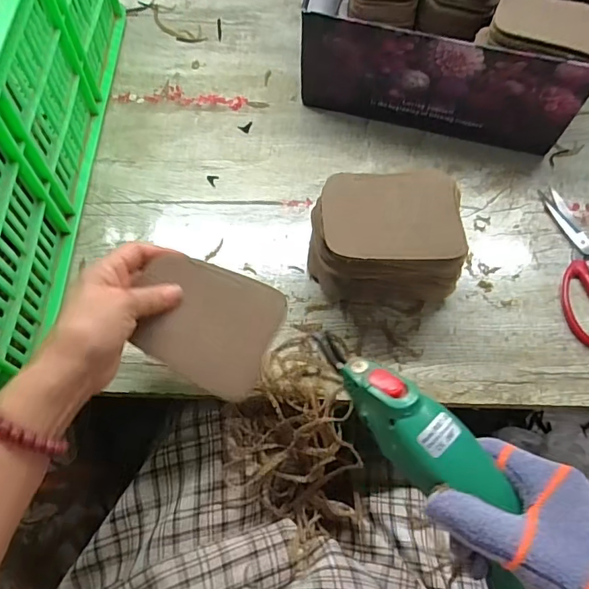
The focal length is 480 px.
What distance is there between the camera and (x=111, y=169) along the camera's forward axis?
1.812 feet

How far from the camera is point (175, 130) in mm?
581

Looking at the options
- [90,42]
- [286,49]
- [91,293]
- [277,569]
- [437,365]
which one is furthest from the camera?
[286,49]

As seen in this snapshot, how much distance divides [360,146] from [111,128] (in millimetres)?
302

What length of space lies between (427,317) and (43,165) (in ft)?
1.289

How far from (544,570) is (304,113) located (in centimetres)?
52.7

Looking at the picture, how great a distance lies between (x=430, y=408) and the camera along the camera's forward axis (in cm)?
28.2

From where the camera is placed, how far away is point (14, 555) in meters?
0.841

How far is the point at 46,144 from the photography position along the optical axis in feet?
1.500

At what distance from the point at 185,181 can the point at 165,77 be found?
0.178 metres

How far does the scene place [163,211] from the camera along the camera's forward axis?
0.527 meters

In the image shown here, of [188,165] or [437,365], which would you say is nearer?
[437,365]

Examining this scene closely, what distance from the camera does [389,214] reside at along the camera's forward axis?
0.426m

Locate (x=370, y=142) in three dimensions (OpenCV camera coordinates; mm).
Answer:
(92, -185, 579)

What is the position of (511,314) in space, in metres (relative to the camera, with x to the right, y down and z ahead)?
(0.216, 0.020, 0.476)

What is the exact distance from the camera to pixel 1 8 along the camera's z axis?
36.0cm

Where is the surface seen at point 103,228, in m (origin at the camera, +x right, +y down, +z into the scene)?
(-0.207, -0.072, 0.515)

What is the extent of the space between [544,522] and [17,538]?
0.925m

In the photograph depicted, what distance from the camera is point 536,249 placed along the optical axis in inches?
20.15

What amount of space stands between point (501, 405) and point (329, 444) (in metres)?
0.164

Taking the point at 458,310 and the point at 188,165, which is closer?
the point at 458,310

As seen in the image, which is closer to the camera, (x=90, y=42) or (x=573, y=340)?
(x=573, y=340)

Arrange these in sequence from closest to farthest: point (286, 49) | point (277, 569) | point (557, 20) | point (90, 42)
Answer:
point (277, 569)
point (557, 20)
point (90, 42)
point (286, 49)
